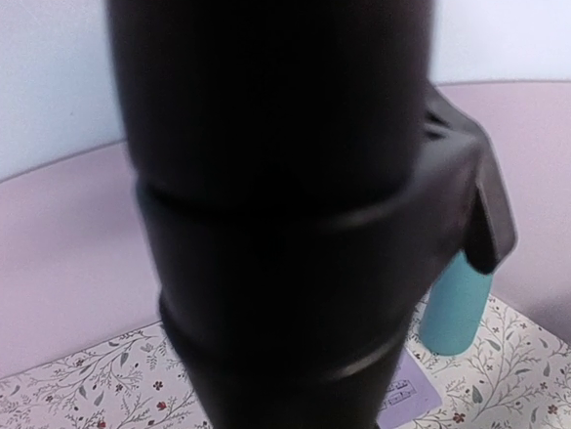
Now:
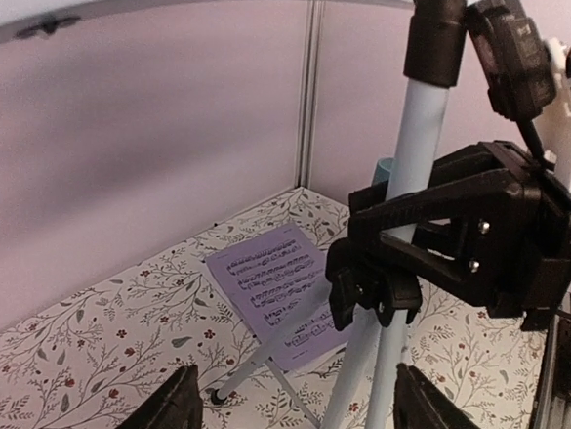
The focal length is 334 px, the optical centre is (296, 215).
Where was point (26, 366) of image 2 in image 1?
[67, 400]
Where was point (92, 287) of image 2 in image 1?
[140, 330]
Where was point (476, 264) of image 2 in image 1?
moved
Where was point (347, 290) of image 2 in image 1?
moved
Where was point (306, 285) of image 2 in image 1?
hidden
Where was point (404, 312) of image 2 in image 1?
moved
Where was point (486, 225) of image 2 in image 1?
moved
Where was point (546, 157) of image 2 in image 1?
moved
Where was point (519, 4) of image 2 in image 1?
moved
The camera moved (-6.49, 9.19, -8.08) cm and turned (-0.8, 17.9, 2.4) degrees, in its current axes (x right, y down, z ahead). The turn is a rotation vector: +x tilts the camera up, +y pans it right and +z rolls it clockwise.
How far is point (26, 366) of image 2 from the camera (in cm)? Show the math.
Same point in image 1: (67, 400)
Lens distortion: too large to triangulate
Depth ≈ 35.5 cm
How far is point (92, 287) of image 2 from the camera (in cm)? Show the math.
Same point in image 1: (140, 330)
Lens distortion: too large to triangulate
Depth ≈ 52.1 cm
